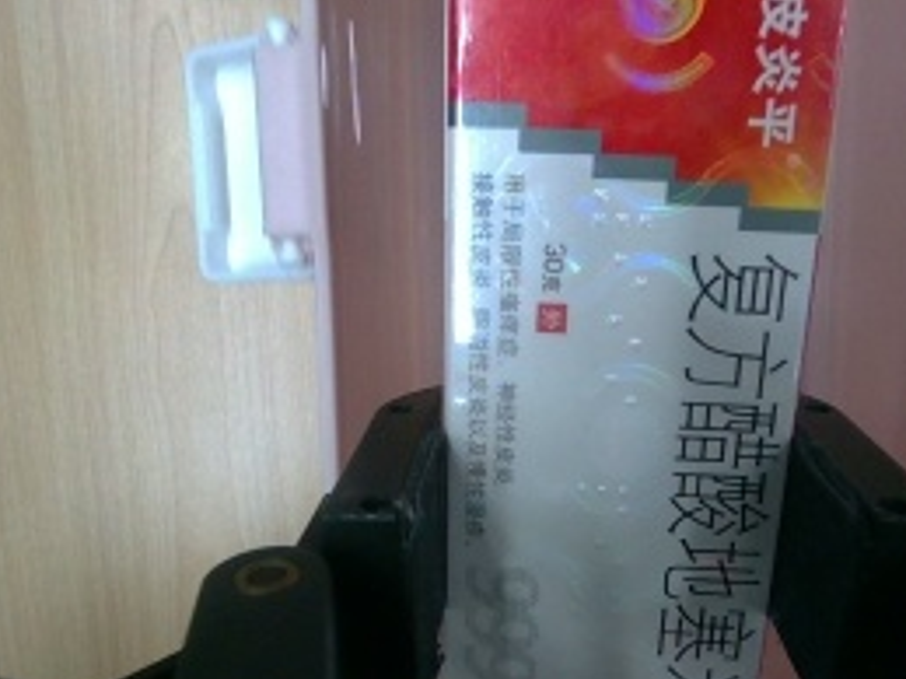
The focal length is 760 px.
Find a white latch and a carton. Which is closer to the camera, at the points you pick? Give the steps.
White latch: at (239, 162), depth: about 14.8 cm
Carton: at (631, 397), depth: about 7.6 cm
Depths: 7.6 < 14.8
Closer: carton
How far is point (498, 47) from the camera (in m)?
0.069
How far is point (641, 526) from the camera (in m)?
0.079
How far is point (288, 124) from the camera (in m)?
0.128
